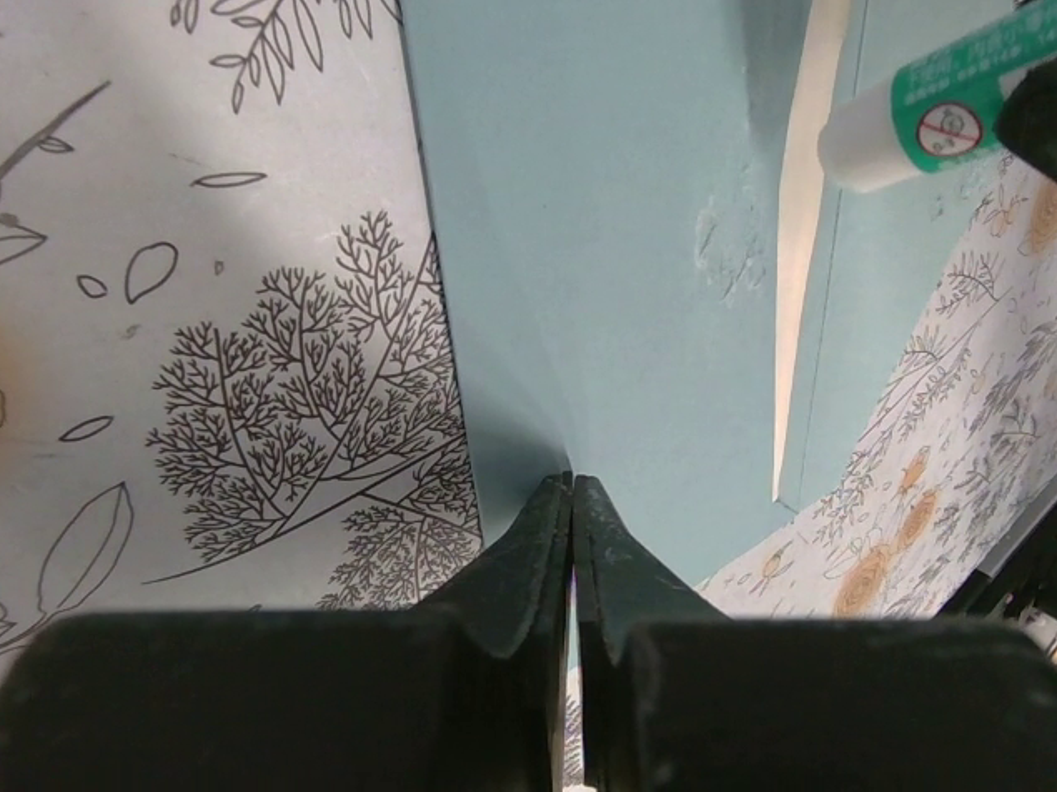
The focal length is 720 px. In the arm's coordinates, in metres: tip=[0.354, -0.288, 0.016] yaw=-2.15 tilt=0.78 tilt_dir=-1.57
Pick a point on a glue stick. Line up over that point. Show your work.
Glue stick: at (1014, 72)
Spot straight below the gripper: (557, 481)
Offset right in the picture ≈ 0.043 m
Offset up in the picture ≈ 0.080 m
Picture right, in the arm's axes = (cos(yaw), sin(yaw)) = (cos(-2.15), sin(-2.15)) = (-0.547, -0.837)
Picture up, in the arm's axes = (-sin(yaw), cos(yaw)) = (0.837, -0.547)
Move = offset right * picture right + offset up * picture up = 0.043 * (-0.547, -0.837) + 0.080 * (0.837, -0.547) = (0.043, -0.080) m
Goal = tip + move = (0.354, -0.288) + (0.043, -0.080) = (0.397, -0.368) m
Length of the move = sqrt(0.043^2 + (-0.080)^2) = 0.091 m
Already lined up (within 0.02 m)? 0.091 >= 0.02, so no
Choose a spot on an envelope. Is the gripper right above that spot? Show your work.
Envelope: at (606, 212)
Spot straight below the gripper: (557, 481)
Offset right in the picture ≈ 0.010 m
Offset up in the picture ≈ 0.056 m
Picture right, in the arm's axes = (cos(yaw), sin(yaw)) = (cos(-2.15), sin(-2.15)) = (-0.547, -0.837)
Picture up, in the arm's axes = (-sin(yaw), cos(yaw)) = (0.837, -0.547)
Move = offset right * picture right + offset up * picture up = 0.010 * (-0.547, -0.837) + 0.056 * (0.837, -0.547) = (0.041, -0.039) m
Goal = tip + move = (0.354, -0.288) + (0.041, -0.039) = (0.395, -0.327) m
Length of the move = sqrt(0.041^2 + (-0.039)^2) = 0.057 m
Lined up (within 0.02 m)? 0.057 >= 0.02, so no
